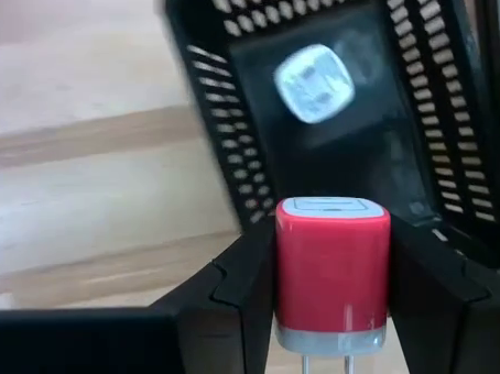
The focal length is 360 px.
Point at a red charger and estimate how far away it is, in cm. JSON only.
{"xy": [330, 273], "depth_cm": 8.5}
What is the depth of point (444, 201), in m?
0.199
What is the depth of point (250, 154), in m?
0.181
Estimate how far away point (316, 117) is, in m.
0.164
